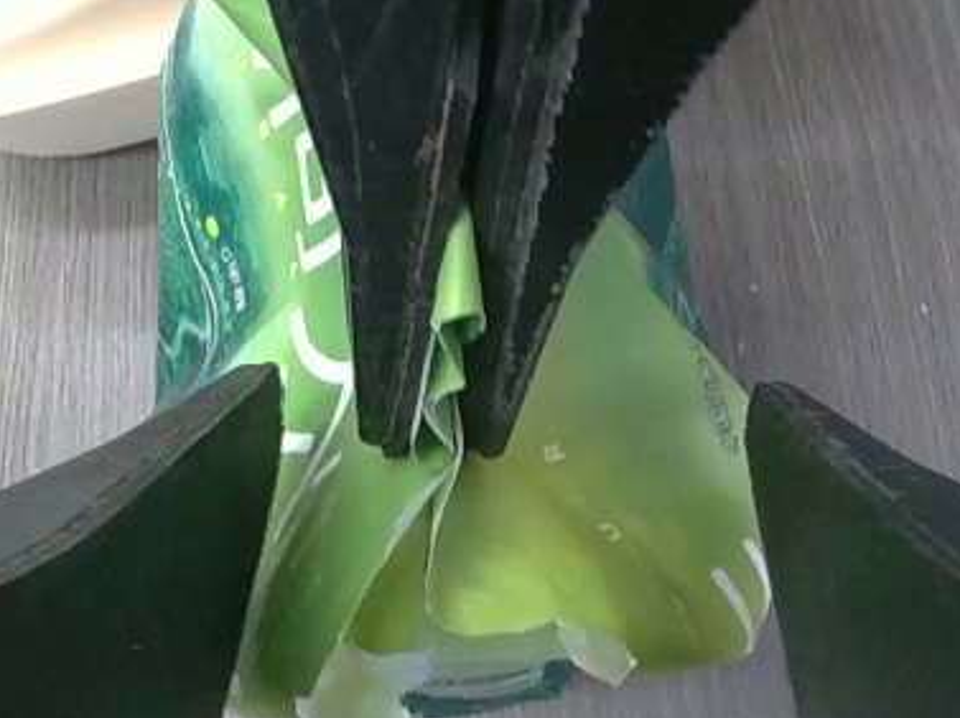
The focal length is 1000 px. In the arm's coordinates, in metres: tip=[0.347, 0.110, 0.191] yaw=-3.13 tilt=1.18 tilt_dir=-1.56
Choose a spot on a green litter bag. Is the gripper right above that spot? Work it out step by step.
Green litter bag: pixel (436, 581)
Going straight down, the gripper lands at: (509, 401)
Offset right in the image ≈ -0.007 m
Offset up in the image ≈ -0.027 m
Image right, in the arm's axes = (cos(yaw), sin(yaw)) = (cos(-3.13), sin(-3.13)) = (-1.000, -0.012)
Image up, in the arm's axes = (-sin(yaw), cos(yaw)) = (0.012, -1.000)
Move = offset right × image right + offset up × image up = -0.007 × (-1.000, -0.012) + (-0.027) × (0.012, -1.000) = (0.007, 0.027) m
Goal = tip + move = (0.347, 0.110) + (0.007, 0.027) = (0.354, 0.137) m
Distance to move = √(0.007² + 0.027²) = 0.028 m
Lined up (within 0.02 m)? 0.028 ≥ 0.02, so no
